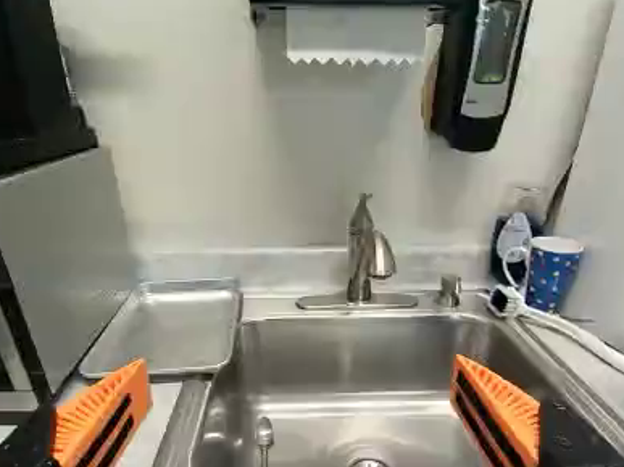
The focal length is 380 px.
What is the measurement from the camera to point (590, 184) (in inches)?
29.37

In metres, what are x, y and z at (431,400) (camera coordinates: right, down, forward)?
(0.255, 0.357, 0.795)

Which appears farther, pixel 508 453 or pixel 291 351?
pixel 291 351

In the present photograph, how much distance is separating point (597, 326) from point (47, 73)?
0.990 metres

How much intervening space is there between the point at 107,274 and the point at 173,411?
1.048 ft

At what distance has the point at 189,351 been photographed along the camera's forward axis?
0.635 meters

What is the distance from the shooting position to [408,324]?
2.576ft

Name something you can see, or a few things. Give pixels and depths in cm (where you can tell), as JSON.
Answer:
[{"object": "spotted cup", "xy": [552, 272], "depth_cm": 74.4}, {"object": "white cord", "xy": [587, 345]}]

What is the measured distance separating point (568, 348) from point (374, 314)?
0.343m

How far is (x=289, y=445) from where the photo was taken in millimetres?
706

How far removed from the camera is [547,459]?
0.358 ft

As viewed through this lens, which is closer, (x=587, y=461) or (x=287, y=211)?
(x=587, y=461)

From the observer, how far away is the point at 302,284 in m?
0.881

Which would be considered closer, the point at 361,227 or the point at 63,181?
the point at 63,181

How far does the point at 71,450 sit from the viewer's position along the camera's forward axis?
0.111m

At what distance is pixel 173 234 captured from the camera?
0.853m

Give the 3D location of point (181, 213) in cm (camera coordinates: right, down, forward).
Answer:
(-28.5, -4.2, 83.9)

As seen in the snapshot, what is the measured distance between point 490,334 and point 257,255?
0.511 metres
